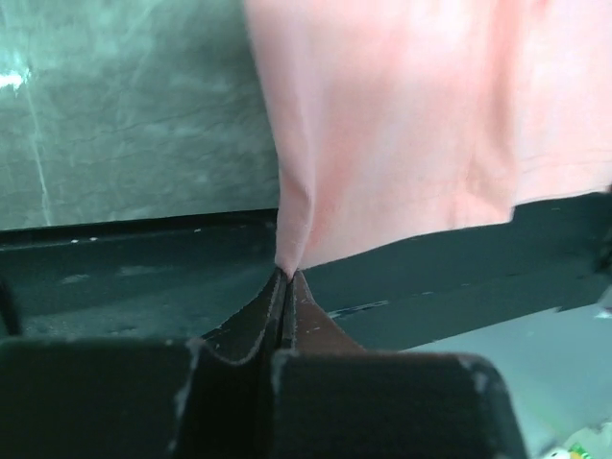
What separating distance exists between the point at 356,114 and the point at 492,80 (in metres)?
0.065

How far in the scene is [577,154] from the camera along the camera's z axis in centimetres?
21.2

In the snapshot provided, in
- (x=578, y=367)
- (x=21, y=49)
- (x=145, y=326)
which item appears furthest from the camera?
(x=578, y=367)

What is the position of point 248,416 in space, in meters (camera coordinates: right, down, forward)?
(-0.009, 0.029, 0.057)

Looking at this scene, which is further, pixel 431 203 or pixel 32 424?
pixel 431 203

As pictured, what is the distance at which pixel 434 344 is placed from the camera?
11.37 inches

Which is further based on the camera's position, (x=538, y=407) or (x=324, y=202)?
(x=538, y=407)

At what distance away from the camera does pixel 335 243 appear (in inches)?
6.55

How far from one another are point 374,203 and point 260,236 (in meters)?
0.054

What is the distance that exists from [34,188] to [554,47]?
0.747 ft

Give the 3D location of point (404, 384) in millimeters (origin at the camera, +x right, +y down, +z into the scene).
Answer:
(8, 13, 32)

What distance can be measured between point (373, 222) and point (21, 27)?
141 millimetres

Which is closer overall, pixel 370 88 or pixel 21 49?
pixel 21 49

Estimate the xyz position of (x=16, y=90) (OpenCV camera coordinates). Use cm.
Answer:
(-9.0, -4.3, 11.5)

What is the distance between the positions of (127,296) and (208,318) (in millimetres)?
41

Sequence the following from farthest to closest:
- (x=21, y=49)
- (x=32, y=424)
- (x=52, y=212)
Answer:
(x=52, y=212), (x=21, y=49), (x=32, y=424)

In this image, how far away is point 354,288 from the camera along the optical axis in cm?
21.8

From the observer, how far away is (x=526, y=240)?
0.262 metres

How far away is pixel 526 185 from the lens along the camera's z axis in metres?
0.212

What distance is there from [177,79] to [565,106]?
189 mm

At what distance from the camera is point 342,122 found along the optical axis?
15.0 centimetres

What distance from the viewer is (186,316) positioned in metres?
0.182

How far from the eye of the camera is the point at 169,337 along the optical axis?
18.4 cm
